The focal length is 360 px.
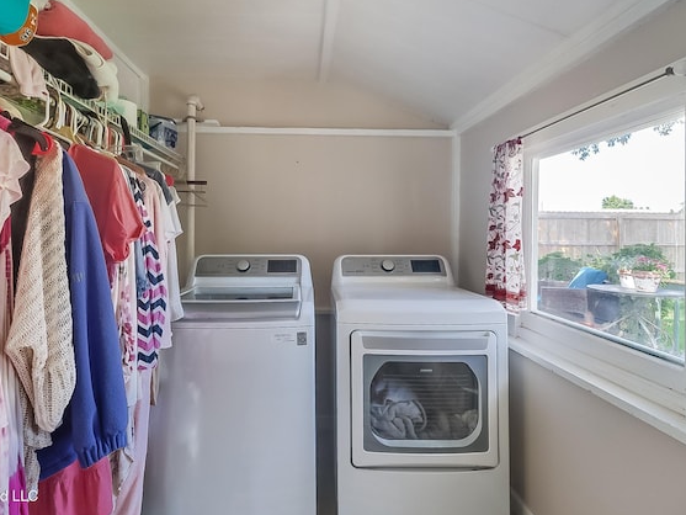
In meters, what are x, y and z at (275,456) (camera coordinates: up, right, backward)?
(-0.80, -0.27, -1.45)

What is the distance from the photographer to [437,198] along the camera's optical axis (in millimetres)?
2449

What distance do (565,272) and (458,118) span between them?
1.16 m

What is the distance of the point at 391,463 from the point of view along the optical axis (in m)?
1.50

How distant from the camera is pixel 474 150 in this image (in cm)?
220

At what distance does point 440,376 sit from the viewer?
1573 millimetres

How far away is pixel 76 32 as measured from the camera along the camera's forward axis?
1173 millimetres

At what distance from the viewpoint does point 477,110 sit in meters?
2.02

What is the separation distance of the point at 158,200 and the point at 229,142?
1.13 metres

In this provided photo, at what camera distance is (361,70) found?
2140 mm

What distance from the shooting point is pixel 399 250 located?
2436 mm

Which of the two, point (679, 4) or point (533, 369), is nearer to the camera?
point (679, 4)

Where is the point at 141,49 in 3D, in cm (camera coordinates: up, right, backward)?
(116, -113, -197)

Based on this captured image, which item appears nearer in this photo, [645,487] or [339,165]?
[645,487]

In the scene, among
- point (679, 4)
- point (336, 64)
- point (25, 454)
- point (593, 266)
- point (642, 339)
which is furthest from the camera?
point (336, 64)

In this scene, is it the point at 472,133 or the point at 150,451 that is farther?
the point at 472,133

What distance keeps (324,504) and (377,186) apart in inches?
71.6

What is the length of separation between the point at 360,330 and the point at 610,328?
889mm

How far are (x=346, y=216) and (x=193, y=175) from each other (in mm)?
998

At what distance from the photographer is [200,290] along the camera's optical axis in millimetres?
1951

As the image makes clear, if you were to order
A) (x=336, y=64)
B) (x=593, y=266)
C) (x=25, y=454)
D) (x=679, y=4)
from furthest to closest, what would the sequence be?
(x=336, y=64) → (x=593, y=266) → (x=679, y=4) → (x=25, y=454)

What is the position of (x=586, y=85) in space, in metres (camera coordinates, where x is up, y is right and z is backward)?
(0.61, 0.86, -1.33)

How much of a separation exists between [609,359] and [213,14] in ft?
7.06
